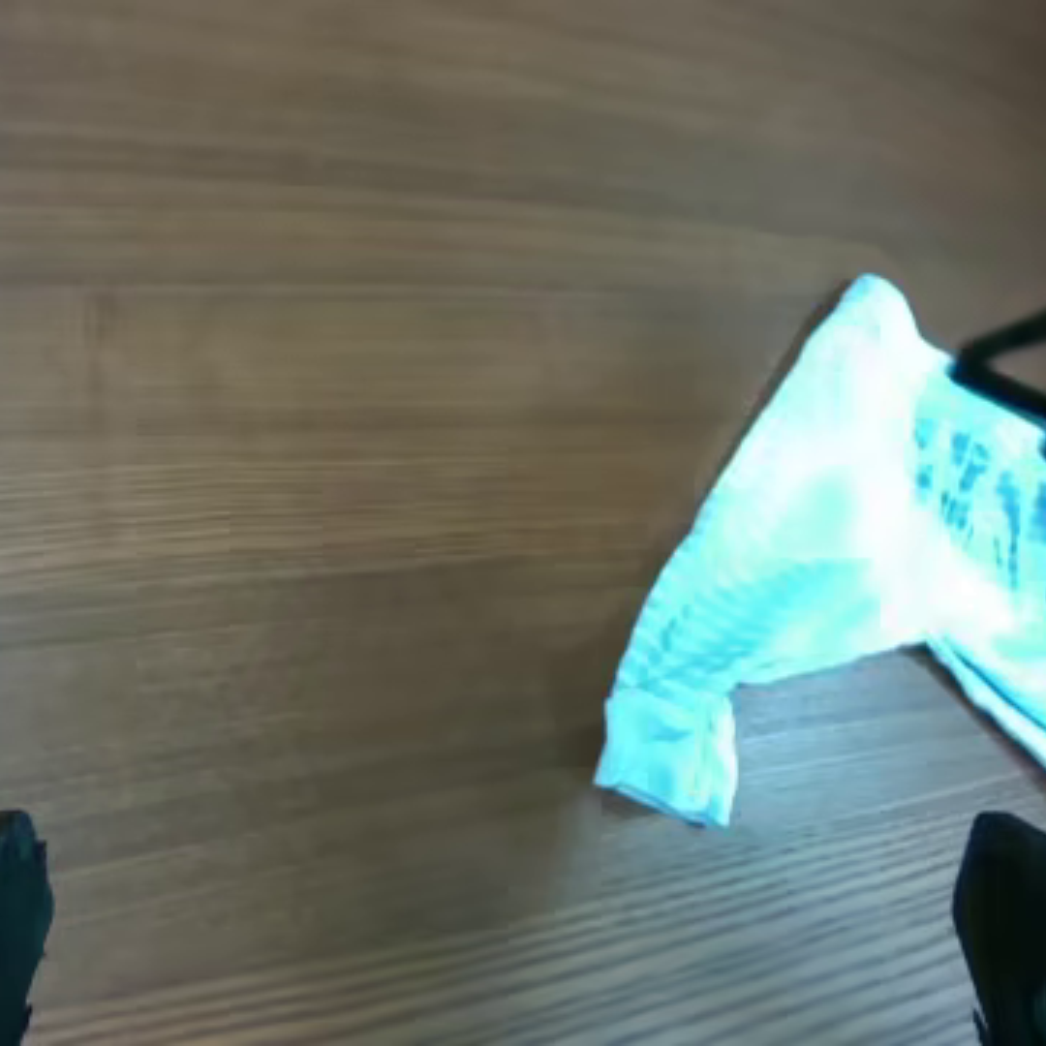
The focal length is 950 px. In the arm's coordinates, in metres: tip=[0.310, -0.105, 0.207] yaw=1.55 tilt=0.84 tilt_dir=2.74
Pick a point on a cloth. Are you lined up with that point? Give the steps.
Cloth: pixel (893, 533)
Spot straight below the gripper: (226, 830)
Gap right in the picture ≈ 0.279 m
Gap up in the picture ≈ 0.131 m
Picture right, in the arm's axes = (cos(yaw), sin(yaw)) = (cos(1.55), sin(1.55)) = (0.021, 1.000)
Picture up, in the arm's axes = (-sin(yaw), cos(yaw)) = (-1.000, 0.021)
Move = gap right × picture right + gap up × picture up = 0.279 × (0.021, 1.000) + 0.131 × (-1.000, 0.021) = (-0.125, 0.282) m
Goal = tip + move = (0.310, -0.105) + (-0.125, 0.282) = (0.185, 0.177) m
Distance to move = √((-0.125)² + 0.282²) = 0.308 m
Lined up (within 0.02 m)? 0.308 ≥ 0.02, so no
